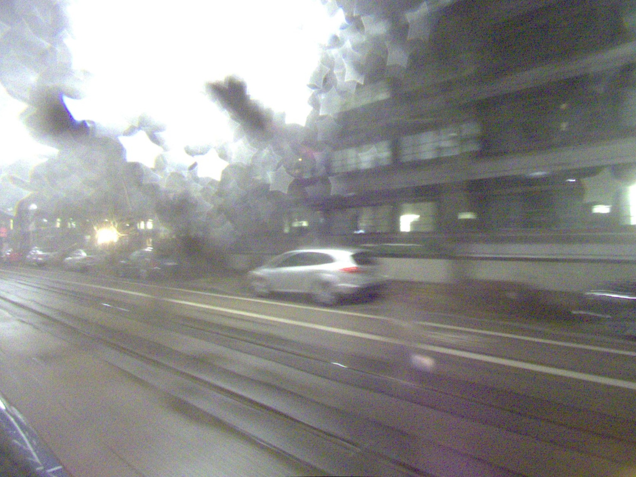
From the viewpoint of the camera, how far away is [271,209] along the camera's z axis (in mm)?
33962

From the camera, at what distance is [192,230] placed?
43437 millimetres

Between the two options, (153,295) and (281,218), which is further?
(281,218)

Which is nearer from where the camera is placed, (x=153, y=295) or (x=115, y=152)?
(x=153, y=295)

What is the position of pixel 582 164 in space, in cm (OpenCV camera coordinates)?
(1231, -333, 1790)

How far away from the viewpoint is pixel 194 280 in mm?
17562

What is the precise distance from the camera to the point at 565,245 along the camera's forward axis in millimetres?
18276

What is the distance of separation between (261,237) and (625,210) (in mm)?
23870

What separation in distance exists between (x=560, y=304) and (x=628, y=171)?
13.2 metres

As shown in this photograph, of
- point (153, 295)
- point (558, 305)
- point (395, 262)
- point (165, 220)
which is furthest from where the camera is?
point (165, 220)

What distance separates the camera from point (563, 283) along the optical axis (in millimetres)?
10838

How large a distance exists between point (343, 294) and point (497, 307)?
3.67m

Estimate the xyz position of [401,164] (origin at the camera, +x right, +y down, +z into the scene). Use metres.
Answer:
(4.96, -4.22, 23.17)

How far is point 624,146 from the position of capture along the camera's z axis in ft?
55.1

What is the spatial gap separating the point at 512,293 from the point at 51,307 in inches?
420

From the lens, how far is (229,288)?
47.5 ft

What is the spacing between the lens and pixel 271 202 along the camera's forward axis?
1329 inches

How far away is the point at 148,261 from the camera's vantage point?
18.2m

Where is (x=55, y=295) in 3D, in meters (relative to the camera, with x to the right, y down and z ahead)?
(-8.06, 1.70, 12.60)

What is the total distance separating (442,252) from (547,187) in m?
6.98

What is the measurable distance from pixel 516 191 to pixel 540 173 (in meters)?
1.45

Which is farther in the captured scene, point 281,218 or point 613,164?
point 281,218

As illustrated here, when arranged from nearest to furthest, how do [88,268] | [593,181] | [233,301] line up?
[233,301] < [593,181] < [88,268]
